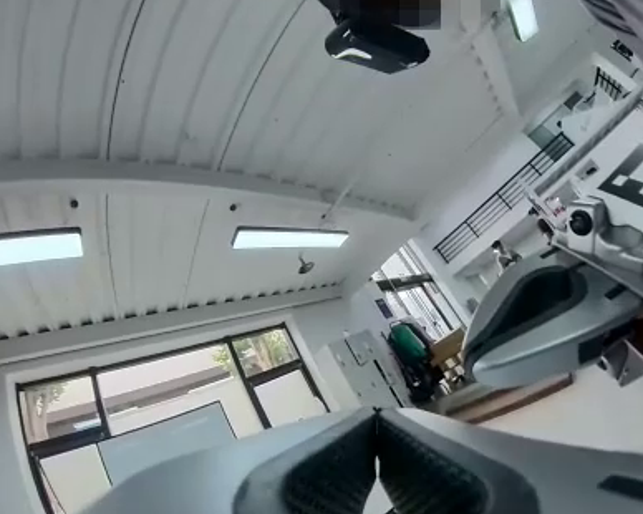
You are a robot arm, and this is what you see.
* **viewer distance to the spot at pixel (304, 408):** 2.47 m.
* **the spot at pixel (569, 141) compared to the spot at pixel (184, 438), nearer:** The spot at pixel (184, 438).
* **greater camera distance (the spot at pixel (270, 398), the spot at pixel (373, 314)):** The spot at pixel (373, 314).
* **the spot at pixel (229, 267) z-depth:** 2.55 m.
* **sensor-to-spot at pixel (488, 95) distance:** 1.99 m.
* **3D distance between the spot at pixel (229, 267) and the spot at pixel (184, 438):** 1.63 m.
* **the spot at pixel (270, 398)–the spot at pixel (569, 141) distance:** 9.06 m.
